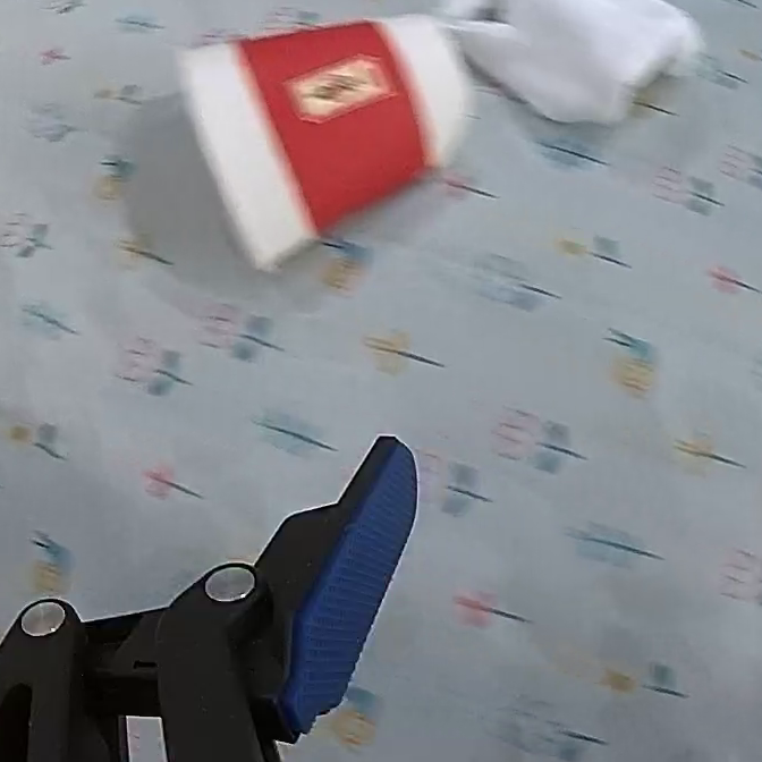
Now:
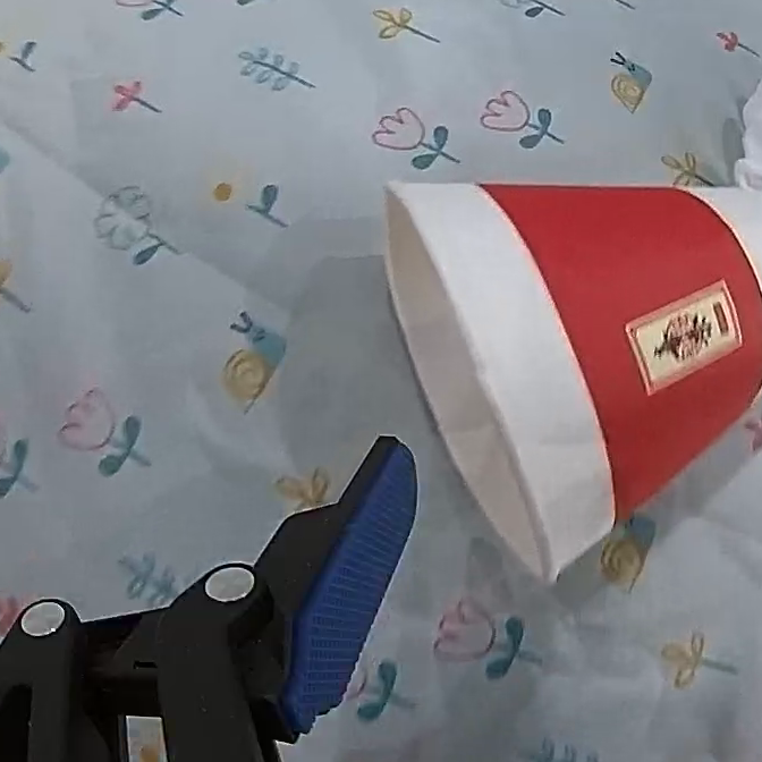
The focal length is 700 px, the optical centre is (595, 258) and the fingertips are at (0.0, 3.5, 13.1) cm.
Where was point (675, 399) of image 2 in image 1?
[337, 130]
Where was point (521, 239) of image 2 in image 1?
[240, 60]
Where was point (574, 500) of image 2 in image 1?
[268, 203]
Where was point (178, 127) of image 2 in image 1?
[79, 66]
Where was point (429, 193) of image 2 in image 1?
[194, 47]
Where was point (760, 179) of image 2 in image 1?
[454, 18]
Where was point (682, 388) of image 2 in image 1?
[342, 122]
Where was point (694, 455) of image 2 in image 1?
[389, 192]
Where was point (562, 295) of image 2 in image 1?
[255, 77]
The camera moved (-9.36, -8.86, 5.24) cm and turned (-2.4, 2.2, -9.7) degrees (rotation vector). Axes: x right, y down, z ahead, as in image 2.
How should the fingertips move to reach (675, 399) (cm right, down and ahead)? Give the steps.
In image 1: (337, 130)
Lens distortion: significant, but it mostly cancels in the depth
With the camera's turn undone = (337, 130) rotated by (2.4, -2.2, 9.7) degrees = (332, 52)
Parallax in y = 52 - 399 = -347 px
Pixels from centre = 52 - 258 = -206 px
Depth = (focal length * move down - pixels from centre * move ahead) / parallax = (700 * (-8.86) - (-206) * 5.24) / (-347) = (-6202 - (-1079.44)) / (-347) = -5122.56 / (-347) = 14.8 cm
Right of the camera = (x - centre x) * depth / focal length = (675 - 595) * 14.8 / 700 = 1.7 cm
Down from the camera = (y - centre y) * depth / focal length = (399 - 258) * 14.8 / 700 = 3.0 cm
Offset = (right, down, depth) - fingertips = (1.7, 3.0, 14.8) - (0.0, 3.5, 13.1) = (1.7, -0.5, 1.7) cm
Between the fingers? no
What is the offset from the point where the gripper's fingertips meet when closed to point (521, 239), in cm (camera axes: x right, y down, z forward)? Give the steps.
In image 1: (240, 60)
Lens distortion: too large to triangulate
Depth by eye ~ 13.4 cm
Right of the camera = (x - centre x) * depth / focal length = (521 - 595) * 13.4 / 700 = -1.4 cm
Down from the camera = (y - centre y) * depth / focal length = (239 - 258) * 13.4 / 700 = -0.4 cm
Offset = (right, down, depth) - fingertips = (-1.4, -0.4, 13.4) - (0.0, 3.5, 13.1) = (-1.4, -3.9, 0.3) cm
Between the fingers? no
